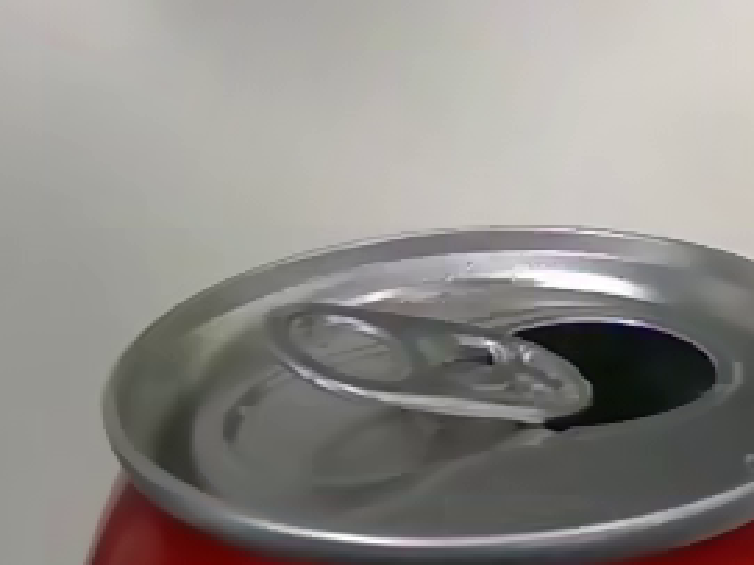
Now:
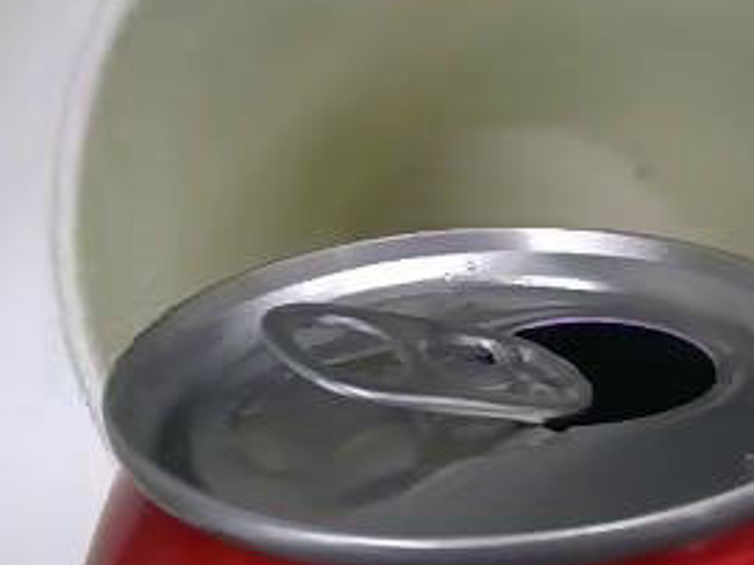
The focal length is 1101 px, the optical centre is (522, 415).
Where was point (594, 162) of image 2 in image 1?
out of view
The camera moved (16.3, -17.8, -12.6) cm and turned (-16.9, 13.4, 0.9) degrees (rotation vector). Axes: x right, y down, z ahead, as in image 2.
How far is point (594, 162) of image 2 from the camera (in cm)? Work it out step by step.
Same point in image 1: out of view, so can't triangulate
Estimated depth ≈ 44.4 cm
